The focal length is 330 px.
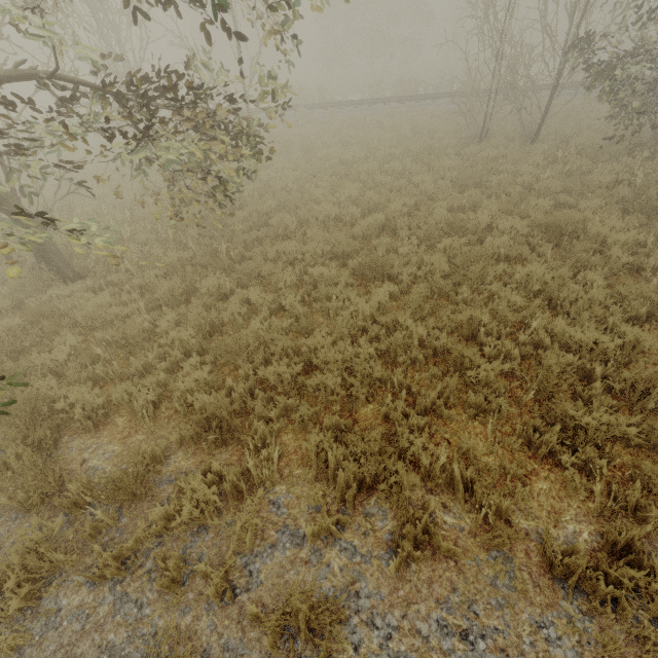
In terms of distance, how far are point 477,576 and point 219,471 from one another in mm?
2747

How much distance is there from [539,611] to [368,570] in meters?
1.41

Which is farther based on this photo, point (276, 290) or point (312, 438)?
point (276, 290)

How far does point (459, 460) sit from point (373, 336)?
7.73 feet

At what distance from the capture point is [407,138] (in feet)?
50.8

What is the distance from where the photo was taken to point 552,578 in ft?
9.49

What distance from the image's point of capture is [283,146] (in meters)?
15.1

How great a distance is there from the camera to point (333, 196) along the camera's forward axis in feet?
32.9

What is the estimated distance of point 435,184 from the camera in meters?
10.2

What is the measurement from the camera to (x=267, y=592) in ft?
9.73

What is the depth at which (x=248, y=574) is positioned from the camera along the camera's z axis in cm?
308

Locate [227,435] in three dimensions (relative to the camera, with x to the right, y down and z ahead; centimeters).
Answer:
(-129, 135, 418)

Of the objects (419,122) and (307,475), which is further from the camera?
(419,122)

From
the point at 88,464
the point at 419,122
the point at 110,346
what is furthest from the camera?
the point at 419,122

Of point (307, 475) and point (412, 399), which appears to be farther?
point (412, 399)

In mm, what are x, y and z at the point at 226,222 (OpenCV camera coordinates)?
(-2915, -3032, 9375)

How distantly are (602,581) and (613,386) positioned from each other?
266 cm

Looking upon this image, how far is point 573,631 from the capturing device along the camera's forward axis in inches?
102

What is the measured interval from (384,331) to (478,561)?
3129 mm

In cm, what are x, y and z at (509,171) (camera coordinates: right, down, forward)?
(587, -514, 1071)

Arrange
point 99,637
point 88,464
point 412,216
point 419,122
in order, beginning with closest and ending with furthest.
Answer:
point 99,637
point 88,464
point 412,216
point 419,122

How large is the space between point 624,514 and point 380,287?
182 inches
